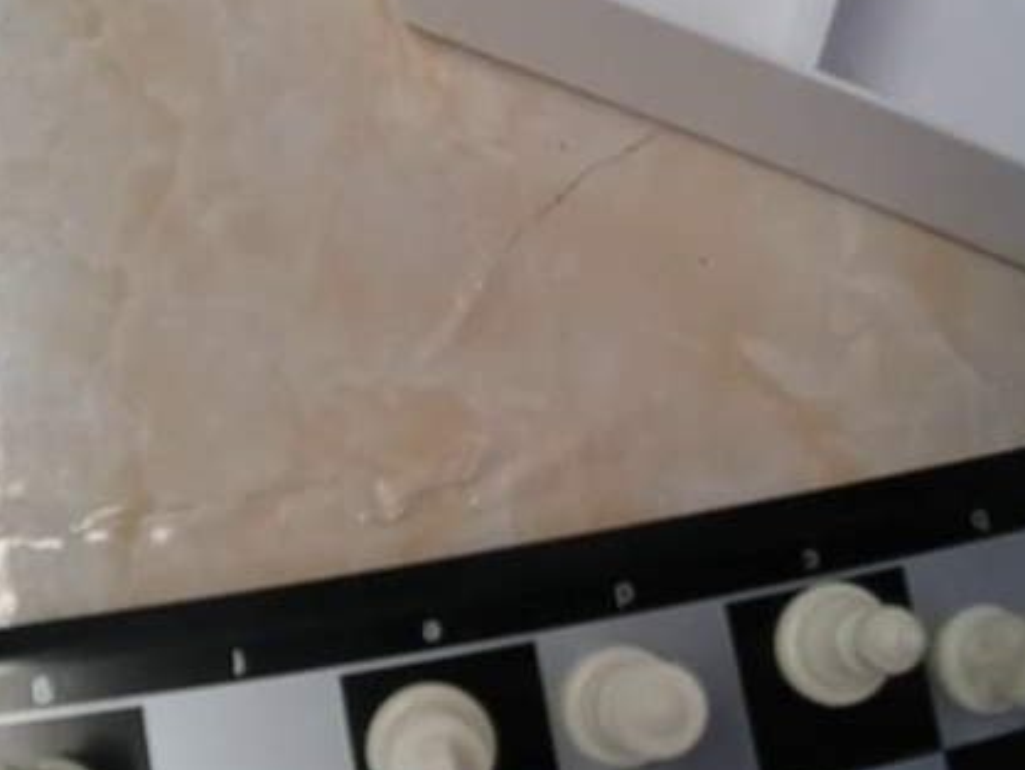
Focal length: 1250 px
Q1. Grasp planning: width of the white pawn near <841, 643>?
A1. around 0.021 meters

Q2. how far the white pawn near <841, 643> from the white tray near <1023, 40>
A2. around 0.137 meters

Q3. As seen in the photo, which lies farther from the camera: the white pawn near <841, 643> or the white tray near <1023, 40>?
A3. the white tray

